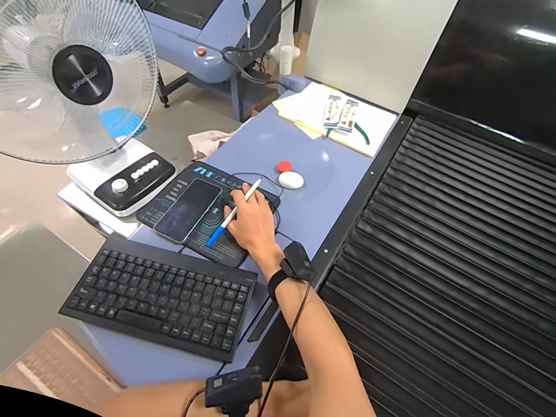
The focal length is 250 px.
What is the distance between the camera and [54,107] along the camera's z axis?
0.615m

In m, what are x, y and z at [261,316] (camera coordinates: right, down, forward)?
(-0.030, 0.192, 0.452)

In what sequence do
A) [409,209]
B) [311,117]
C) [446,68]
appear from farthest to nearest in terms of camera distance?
[446,68] → [311,117] → [409,209]

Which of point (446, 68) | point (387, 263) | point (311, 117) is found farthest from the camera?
point (446, 68)

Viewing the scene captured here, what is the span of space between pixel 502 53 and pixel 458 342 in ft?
4.693

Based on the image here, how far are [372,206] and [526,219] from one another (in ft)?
1.307

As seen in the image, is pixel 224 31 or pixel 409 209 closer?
pixel 409 209

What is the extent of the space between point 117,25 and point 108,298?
0.658 metres

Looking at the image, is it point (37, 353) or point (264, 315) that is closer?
point (264, 315)

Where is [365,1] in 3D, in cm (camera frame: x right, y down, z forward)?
(24.4, -57.8, 70.6)

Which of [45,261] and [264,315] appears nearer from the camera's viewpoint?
[264,315]

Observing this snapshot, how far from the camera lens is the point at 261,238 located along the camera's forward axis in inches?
19.11

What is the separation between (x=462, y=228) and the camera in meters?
0.604

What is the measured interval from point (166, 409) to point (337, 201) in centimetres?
49.1

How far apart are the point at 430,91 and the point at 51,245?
1909 mm

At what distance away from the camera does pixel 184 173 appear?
2.062ft

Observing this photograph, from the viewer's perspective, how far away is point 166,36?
1213mm

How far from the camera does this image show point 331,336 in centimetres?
31.4

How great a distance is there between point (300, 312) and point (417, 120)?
76.6cm

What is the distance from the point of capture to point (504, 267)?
0.567 metres

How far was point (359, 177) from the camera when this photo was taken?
660 millimetres

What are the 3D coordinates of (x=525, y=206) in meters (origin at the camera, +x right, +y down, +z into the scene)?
(0.641, -0.004, 0.656)

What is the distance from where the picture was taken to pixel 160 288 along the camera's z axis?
0.440 meters
